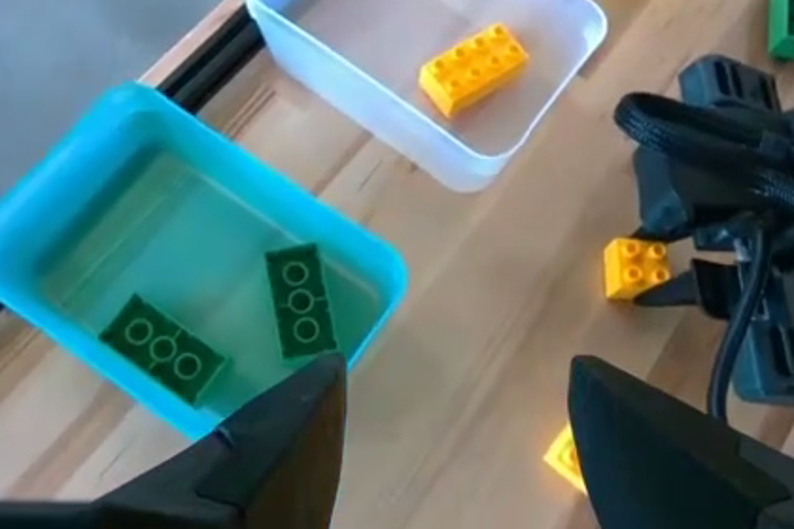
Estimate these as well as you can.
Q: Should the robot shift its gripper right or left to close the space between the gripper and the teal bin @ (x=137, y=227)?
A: left
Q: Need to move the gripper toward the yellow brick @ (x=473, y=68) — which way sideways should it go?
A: right
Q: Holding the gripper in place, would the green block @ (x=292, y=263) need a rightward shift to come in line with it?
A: yes
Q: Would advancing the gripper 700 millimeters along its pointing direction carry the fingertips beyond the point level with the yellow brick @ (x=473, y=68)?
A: yes
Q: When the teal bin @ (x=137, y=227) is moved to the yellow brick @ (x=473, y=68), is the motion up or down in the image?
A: up
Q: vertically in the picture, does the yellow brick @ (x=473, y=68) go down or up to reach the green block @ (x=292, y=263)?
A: down
